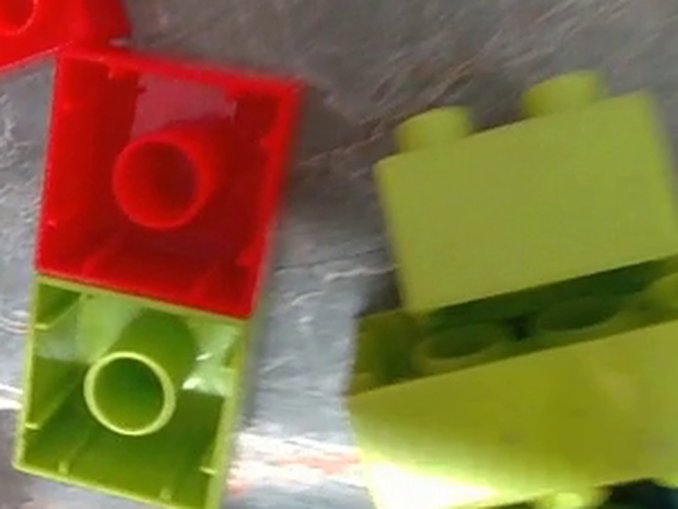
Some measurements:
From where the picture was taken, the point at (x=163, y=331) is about 13cm away.
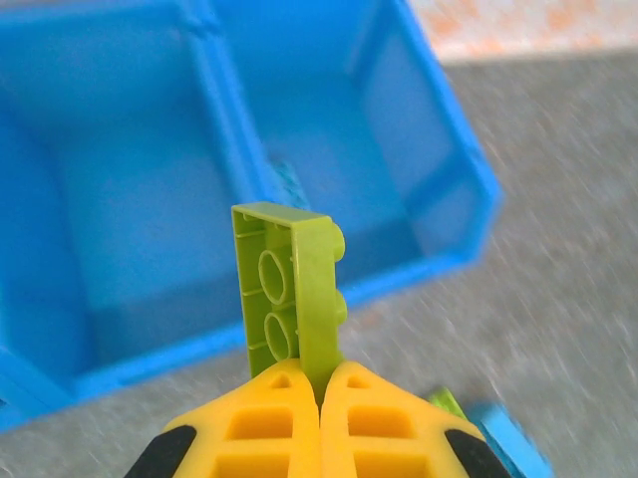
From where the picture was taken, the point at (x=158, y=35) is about 27cm away.
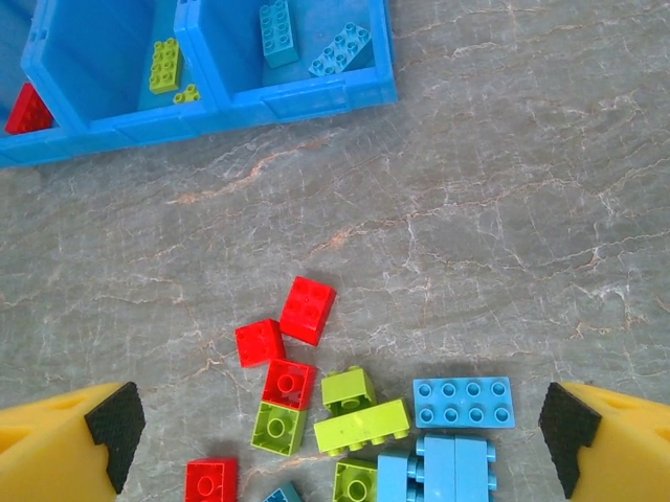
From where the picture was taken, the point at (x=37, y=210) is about 46cm away.
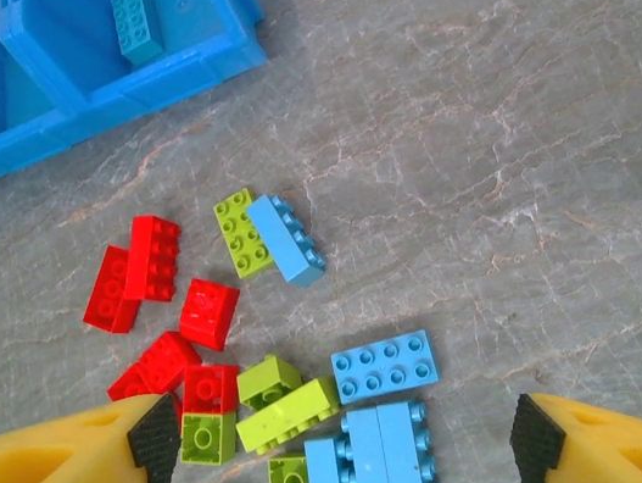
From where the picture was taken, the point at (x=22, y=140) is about 40cm away.
